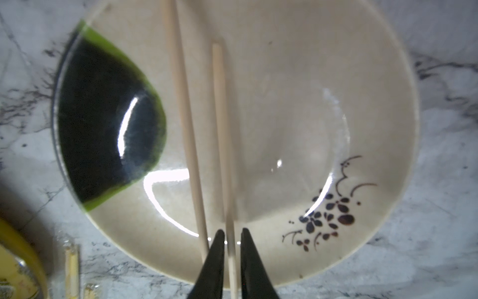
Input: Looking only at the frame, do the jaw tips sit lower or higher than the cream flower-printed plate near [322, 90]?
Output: lower
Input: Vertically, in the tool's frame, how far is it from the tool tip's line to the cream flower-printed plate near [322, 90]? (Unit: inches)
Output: 3.0in up
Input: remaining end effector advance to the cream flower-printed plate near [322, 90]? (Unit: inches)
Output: ~0.5in
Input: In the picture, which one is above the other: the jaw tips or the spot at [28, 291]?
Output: the jaw tips
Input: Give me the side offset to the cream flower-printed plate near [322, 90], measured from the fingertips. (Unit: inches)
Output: 1.5in right
